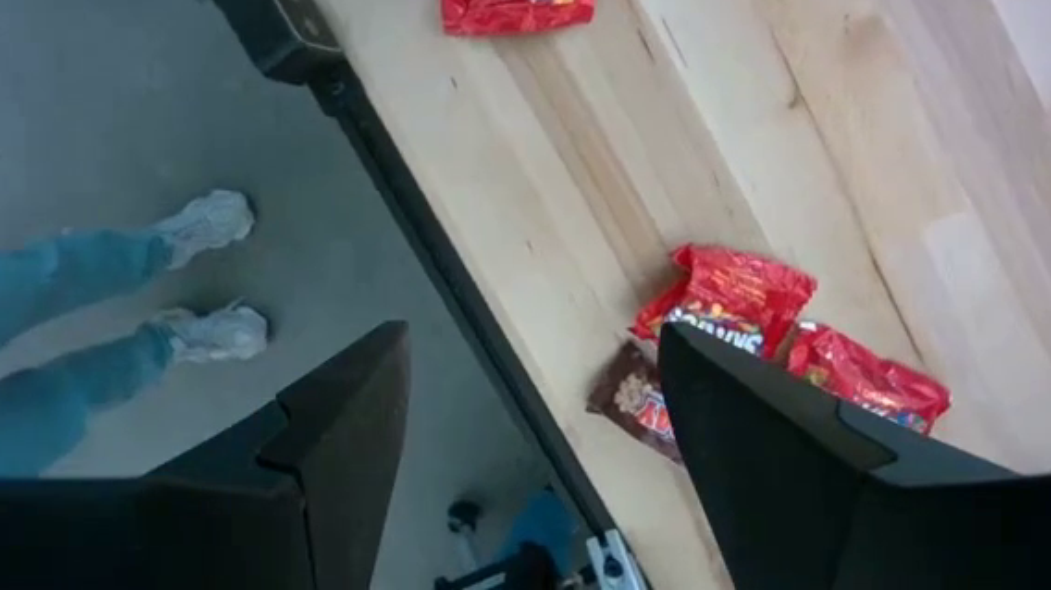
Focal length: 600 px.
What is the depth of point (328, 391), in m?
0.077
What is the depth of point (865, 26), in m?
0.277
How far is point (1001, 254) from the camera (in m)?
0.285
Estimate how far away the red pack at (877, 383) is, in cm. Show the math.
Real span ≈ 7.9 cm
Opposite edges: (796, 342), (941, 415)
Span in pixels = √((941 − 796)² + (415 − 342)²) = 162 px
Depth = focal length × real span ÷ span in pixels = 600 × 7.9 ÷ 162 = 29.3 cm
